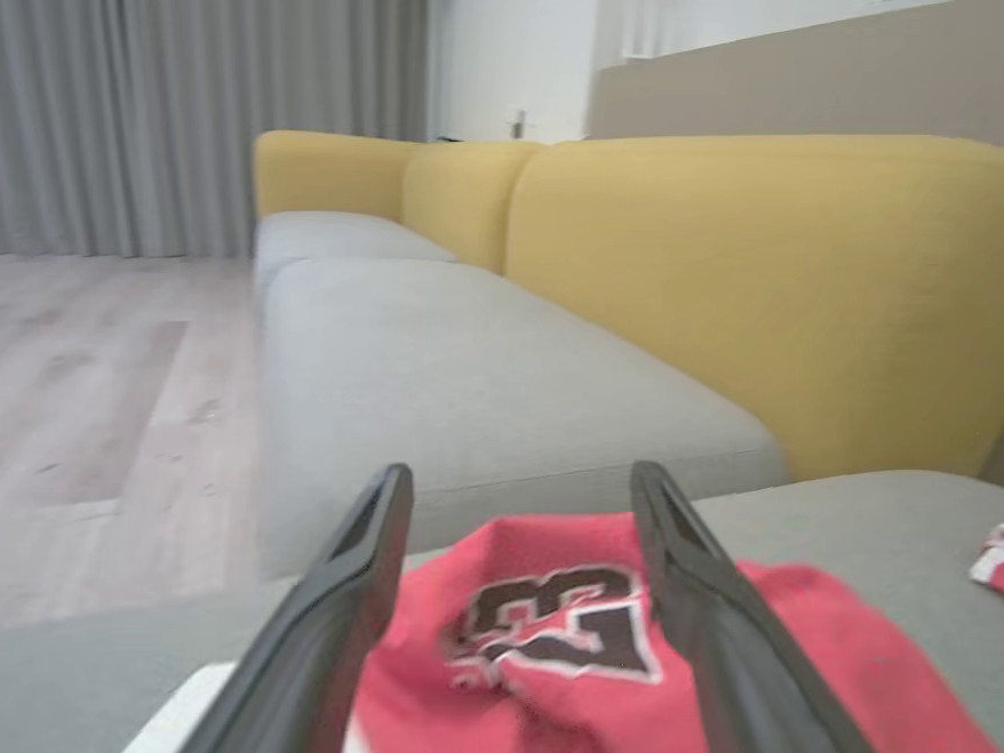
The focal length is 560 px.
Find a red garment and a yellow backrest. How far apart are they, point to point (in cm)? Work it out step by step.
Red garment: pixel (524, 704), depth ~ 20.4 cm
Yellow backrest: pixel (834, 270), depth ~ 63.3 cm
Difference in the image plane ~ 46.3 cm
Depth difference = 63.3 - 20.4 = 42.9 cm
Total distance = sqrt(difference in the image plane**2 + depth difference**2) = sqrt(46.3**2 + 42.9**2) = 63.1 cm
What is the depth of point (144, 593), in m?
0.774
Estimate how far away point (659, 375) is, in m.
0.746
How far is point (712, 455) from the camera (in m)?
0.593
